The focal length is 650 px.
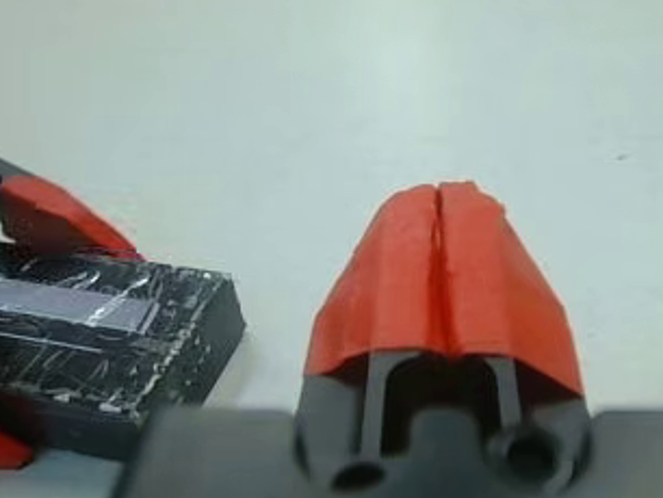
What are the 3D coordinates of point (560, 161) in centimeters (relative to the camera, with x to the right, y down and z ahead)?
(9.6, -3.7, 26.3)

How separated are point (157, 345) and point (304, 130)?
0.185 metres

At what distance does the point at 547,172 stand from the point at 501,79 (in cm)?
10.7

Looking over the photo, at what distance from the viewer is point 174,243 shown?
0.275m

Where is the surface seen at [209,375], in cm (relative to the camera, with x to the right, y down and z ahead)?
(-3.5, 3.7, 19.6)

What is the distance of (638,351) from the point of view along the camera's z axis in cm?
17.0

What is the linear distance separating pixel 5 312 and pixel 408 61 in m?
0.275

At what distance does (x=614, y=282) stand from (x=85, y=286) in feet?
0.530

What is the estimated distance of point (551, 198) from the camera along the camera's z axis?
24.2cm

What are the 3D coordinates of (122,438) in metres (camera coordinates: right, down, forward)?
(-0.052, 0.048, 0.174)

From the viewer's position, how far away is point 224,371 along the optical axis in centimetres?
20.4

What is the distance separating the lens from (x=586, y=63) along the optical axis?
34.2 cm

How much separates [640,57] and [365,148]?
164 mm

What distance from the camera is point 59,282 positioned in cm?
20.9

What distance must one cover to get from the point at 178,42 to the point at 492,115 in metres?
0.301

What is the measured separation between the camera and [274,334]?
21.2 cm

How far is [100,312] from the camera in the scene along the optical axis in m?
0.196

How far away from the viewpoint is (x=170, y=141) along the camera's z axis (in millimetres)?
363
